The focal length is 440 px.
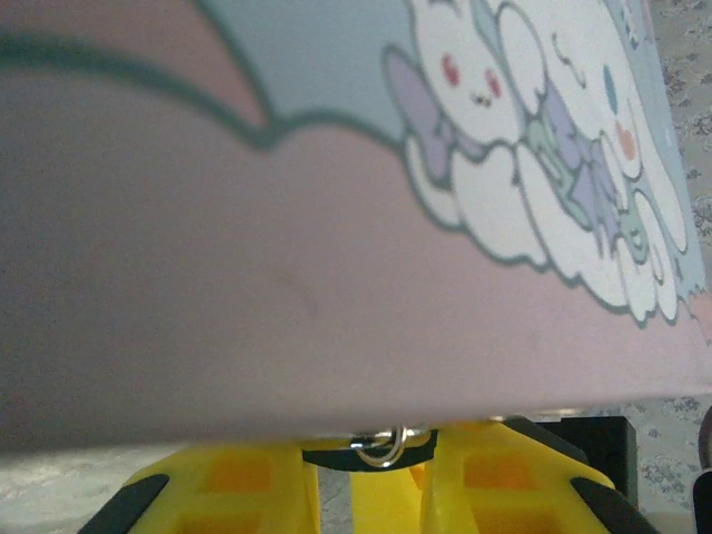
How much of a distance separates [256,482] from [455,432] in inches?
1.35

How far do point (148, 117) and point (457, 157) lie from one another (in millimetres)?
42

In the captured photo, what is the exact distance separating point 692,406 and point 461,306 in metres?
0.67

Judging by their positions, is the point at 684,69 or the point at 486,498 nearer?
the point at 486,498

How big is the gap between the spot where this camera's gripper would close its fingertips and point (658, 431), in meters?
0.66

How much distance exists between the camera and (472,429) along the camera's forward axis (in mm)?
77

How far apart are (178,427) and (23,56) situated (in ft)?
0.11

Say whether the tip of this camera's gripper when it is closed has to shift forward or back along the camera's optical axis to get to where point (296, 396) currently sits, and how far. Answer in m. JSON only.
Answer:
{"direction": "back", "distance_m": 0.046}

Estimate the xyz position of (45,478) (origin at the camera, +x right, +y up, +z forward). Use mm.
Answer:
(-80, -53, 109)

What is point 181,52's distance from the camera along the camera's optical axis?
4.3 cm

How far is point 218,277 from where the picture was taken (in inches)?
1.72

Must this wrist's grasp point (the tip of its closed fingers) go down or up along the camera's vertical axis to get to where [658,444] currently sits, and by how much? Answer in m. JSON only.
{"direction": "down", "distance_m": 0.205}

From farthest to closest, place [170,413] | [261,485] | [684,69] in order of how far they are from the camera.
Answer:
[684,69] → [261,485] → [170,413]

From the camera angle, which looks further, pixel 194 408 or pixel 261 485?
pixel 261 485

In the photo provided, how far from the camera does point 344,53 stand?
5.4cm

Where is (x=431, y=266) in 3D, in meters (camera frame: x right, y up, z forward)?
(0.010, 0.000, 0.060)

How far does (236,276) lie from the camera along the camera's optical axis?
4.5 cm

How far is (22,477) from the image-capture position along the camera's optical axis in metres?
0.10

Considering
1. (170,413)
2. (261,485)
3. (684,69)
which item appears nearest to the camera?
(170,413)

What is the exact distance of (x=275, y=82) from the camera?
0.05m

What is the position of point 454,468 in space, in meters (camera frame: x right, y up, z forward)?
(0.014, -0.031, 0.068)

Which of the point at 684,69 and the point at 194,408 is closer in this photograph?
the point at 194,408

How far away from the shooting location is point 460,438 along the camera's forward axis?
0.242 feet

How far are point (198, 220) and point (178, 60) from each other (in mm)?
16

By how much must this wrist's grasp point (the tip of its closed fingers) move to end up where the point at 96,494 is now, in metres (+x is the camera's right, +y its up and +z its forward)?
(-0.075, -0.028, 0.026)

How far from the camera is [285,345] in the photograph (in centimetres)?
4.7

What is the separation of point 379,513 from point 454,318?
3.01 inches
